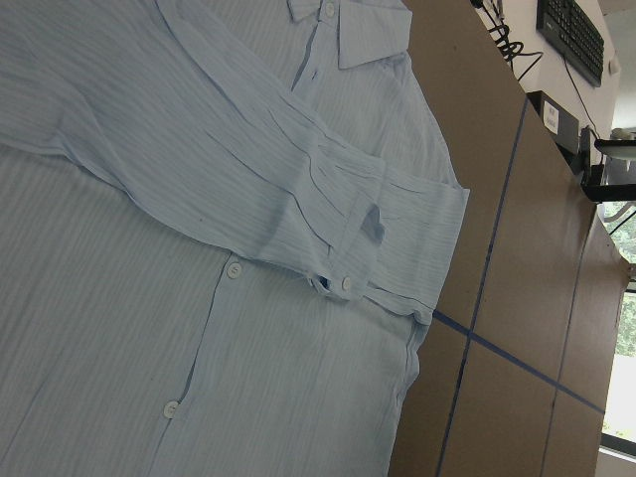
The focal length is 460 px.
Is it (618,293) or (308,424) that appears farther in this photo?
(618,293)

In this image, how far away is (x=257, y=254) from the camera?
1.227 ft

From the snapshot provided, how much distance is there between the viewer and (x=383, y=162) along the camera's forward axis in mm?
494

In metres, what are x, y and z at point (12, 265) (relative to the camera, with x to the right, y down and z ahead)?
(-0.174, 0.014, 0.262)

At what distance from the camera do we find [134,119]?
12.02 inches

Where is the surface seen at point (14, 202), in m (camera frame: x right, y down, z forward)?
(-0.173, -0.022, 0.262)

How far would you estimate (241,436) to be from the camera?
380mm

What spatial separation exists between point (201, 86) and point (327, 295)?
0.216 m

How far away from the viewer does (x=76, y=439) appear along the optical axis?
29.0 cm

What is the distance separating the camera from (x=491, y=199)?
0.680 meters

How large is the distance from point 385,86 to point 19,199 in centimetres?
36.0

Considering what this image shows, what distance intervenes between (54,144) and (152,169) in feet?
0.200

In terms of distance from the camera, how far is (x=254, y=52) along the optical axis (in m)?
0.374

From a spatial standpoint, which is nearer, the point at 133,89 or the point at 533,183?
the point at 133,89

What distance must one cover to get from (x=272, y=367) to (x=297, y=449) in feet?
0.291

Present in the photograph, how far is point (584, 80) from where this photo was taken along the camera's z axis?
1.269m

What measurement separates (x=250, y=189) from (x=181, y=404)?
0.172 m

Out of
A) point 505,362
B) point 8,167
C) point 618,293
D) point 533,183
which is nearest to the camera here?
point 8,167

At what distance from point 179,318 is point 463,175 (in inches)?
17.12

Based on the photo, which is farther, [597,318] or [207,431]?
[597,318]

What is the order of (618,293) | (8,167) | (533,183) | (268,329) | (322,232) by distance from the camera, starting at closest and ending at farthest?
(8,167) < (268,329) < (322,232) < (533,183) < (618,293)

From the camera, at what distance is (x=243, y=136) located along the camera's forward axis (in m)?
0.367

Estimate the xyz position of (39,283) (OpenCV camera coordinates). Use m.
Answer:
(-0.165, 0.025, 0.272)
